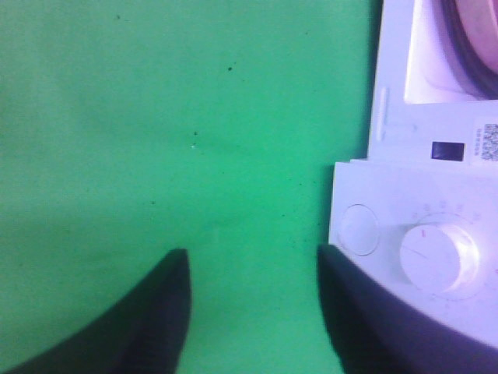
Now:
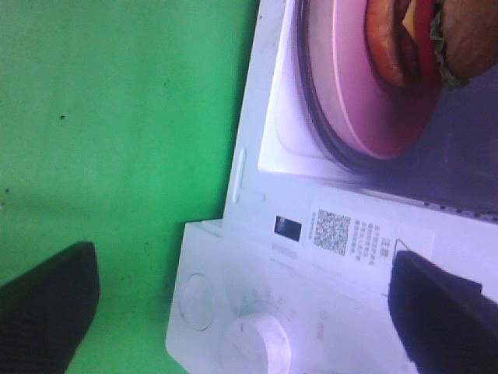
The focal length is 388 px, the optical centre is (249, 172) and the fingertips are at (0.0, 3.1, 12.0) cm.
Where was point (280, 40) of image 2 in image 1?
out of view
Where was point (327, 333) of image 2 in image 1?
out of view
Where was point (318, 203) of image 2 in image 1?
[483, 119]
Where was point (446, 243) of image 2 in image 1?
out of view
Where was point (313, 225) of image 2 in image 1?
[479, 141]
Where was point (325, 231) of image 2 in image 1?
[495, 143]
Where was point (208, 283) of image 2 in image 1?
[369, 210]
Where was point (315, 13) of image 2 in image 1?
out of view
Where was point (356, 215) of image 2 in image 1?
out of view
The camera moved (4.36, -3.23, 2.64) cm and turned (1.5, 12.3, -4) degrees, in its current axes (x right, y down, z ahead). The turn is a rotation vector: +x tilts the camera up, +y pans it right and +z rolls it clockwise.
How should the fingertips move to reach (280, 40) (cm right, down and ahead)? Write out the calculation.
Match in image 1: out of view, so can't triangulate
Depth by eye: about 23.8 cm
Right of the camera = (x - centre x) * depth / focal length = (280 - 249) * 23.8 / 388 = 1.9 cm
Down from the camera = (y - centre y) * depth / focal length = (40 - 172) * 23.8 / 388 = -8.1 cm
Offset = (right, down, depth) - fingertips = (1.9, -8.1, 23.8) - (0.0, 3.1, 12.0) = (1.9, -11.2, 11.8) cm
Between the fingers? no
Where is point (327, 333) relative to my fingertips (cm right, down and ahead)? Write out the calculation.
Match in image 1: out of view, so can't triangulate
Depth by eye: about 19.2 cm
Right of the camera = (x - centre x) * depth / focal length = (327 - 249) * 19.2 / 388 = 3.9 cm
Down from the camera = (y - centre y) * depth / focal length = (333 - 172) * 19.2 / 388 = 8.0 cm
Offset = (right, down, depth) - fingertips = (3.9, 8.0, 19.2) - (0.0, 3.1, 12.0) = (3.9, 4.9, 7.2) cm
Between the fingers? no
